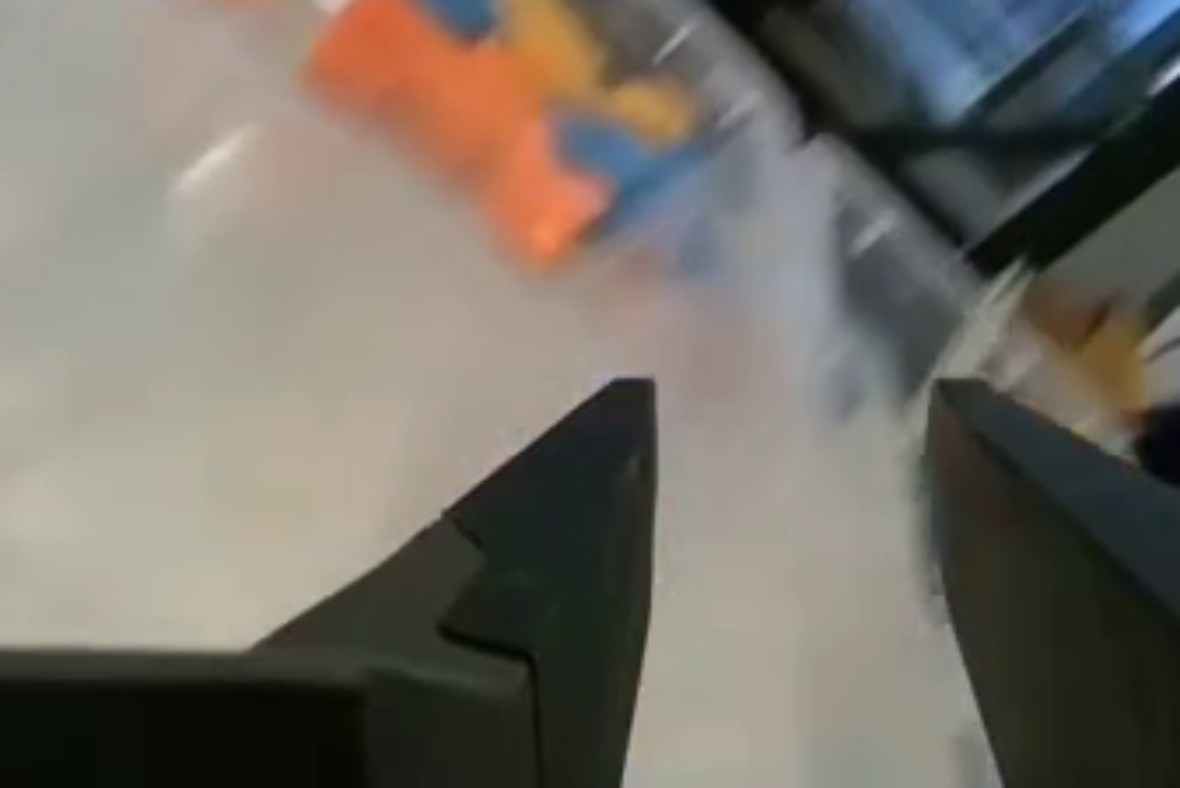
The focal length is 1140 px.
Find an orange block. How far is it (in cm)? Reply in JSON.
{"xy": [547, 204], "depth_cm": 52.2}
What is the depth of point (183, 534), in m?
0.30
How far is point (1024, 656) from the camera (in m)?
0.08
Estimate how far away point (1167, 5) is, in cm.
301.4
